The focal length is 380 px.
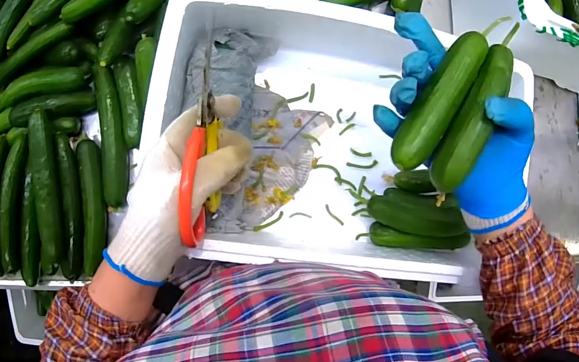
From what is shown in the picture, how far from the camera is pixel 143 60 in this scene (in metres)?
0.38

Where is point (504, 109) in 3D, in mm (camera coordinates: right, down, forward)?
(157, -57, 248)

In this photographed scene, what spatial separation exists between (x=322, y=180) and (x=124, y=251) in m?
0.26

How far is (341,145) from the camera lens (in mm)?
473

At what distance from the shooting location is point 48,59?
15.50 inches

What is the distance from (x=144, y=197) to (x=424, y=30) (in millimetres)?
261

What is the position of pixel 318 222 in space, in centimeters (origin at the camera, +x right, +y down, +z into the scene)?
(3.6, 5.1, 46.5)

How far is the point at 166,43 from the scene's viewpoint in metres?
0.35

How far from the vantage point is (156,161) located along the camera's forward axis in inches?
11.79

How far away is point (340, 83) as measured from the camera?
0.47 metres

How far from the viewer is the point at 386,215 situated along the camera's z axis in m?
0.43

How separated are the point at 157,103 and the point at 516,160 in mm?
325

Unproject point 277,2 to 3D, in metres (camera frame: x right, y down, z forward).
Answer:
(-0.014, -0.186, 0.366)

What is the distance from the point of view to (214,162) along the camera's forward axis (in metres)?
0.29

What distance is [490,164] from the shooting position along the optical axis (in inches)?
11.26
